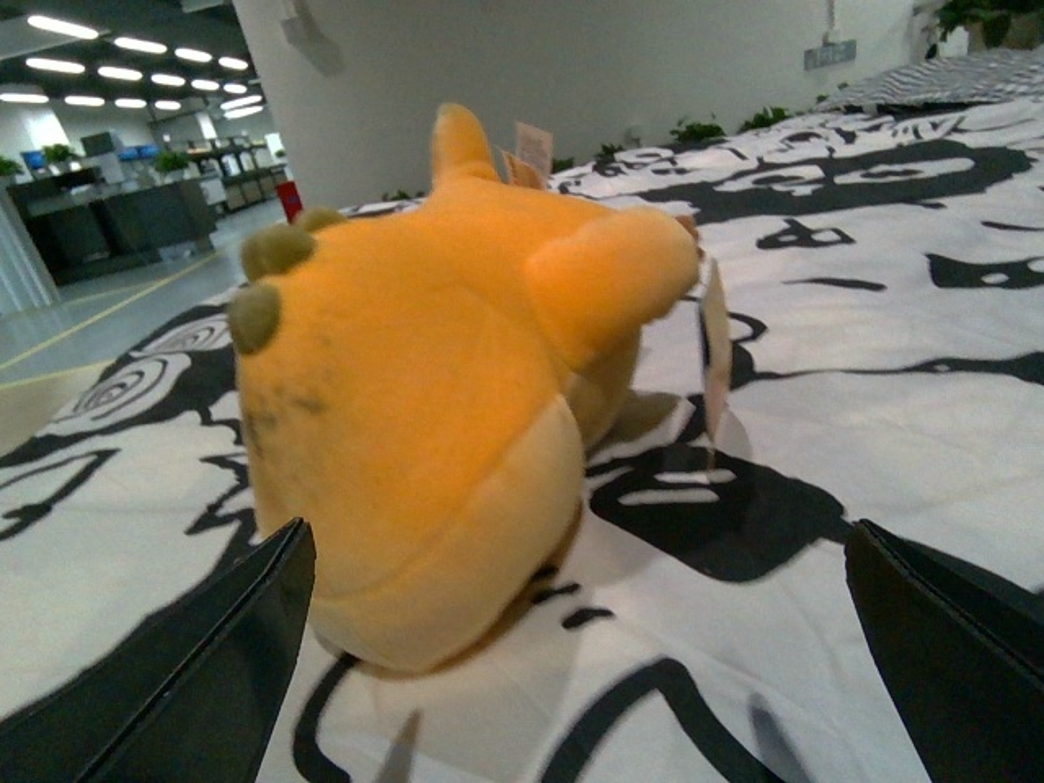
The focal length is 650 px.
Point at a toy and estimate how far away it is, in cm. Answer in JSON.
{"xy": [441, 374], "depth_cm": 17.2}
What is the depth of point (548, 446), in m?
0.183
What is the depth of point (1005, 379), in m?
0.259
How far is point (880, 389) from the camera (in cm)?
27.4
